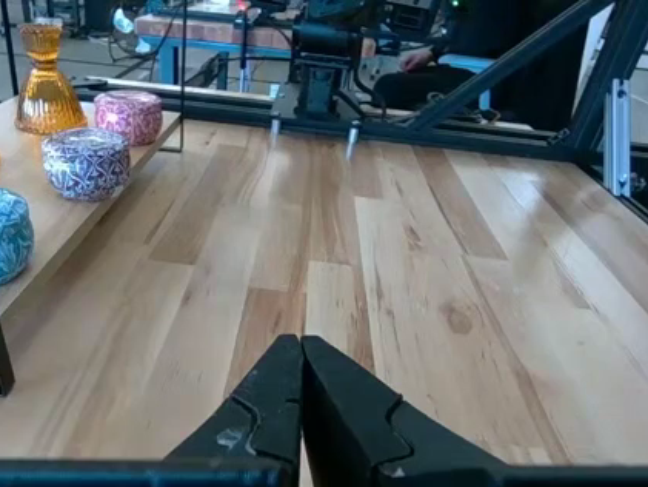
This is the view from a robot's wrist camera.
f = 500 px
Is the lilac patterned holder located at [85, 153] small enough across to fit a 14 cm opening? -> yes
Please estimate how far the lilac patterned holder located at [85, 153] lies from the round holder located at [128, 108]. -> approx. 13.0 cm
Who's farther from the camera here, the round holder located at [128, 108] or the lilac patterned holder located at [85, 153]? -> the round holder
